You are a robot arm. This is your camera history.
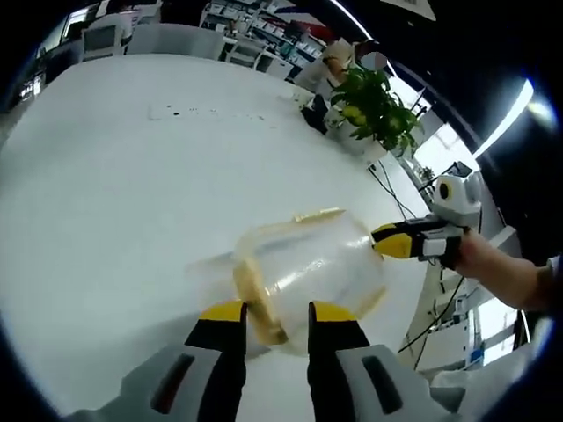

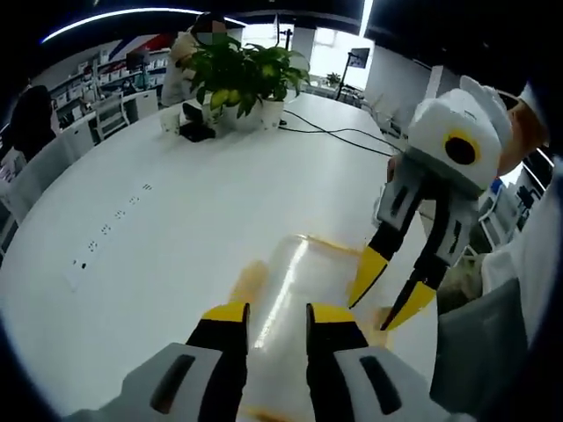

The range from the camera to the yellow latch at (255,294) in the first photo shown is 11.1 cm.
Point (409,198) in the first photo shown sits 88.2 cm from the camera.
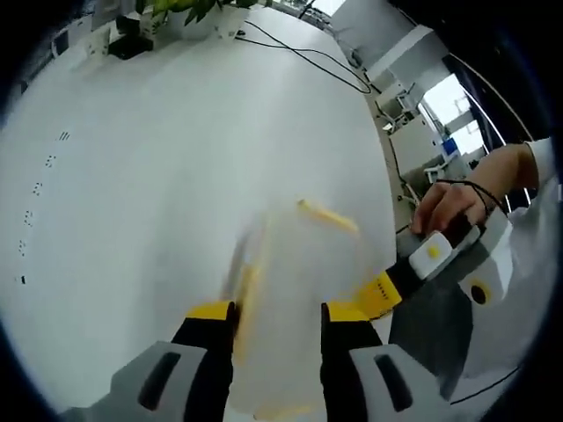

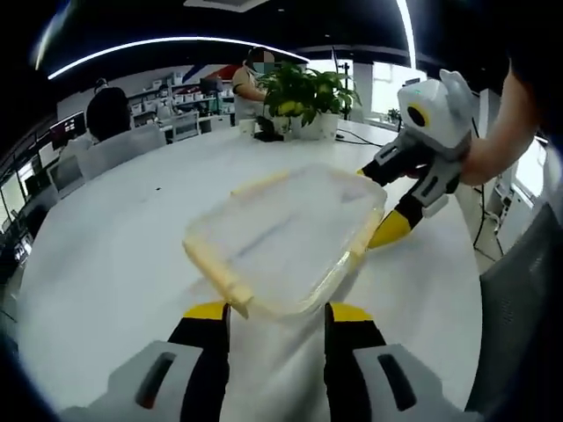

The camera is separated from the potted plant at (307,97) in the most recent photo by 54.8 cm.
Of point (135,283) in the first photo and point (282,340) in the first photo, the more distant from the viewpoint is point (135,283) in the first photo.
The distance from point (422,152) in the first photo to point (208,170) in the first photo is 609.3 cm.
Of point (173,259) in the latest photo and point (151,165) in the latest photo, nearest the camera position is point (173,259) in the latest photo.
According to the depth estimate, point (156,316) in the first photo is 12.1 cm from the camera.
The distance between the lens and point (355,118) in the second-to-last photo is 39.4 cm.
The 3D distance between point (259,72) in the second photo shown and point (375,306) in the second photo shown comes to 57.2 cm.
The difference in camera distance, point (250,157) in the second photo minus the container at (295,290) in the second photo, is 20.7 cm.
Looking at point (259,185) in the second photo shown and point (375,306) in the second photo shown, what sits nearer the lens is point (375,306) in the second photo shown.
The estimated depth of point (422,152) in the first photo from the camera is 402.6 cm.
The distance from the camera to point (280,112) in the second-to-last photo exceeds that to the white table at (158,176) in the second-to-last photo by 10.6 cm.
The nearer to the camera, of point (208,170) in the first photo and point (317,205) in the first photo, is point (208,170) in the first photo.
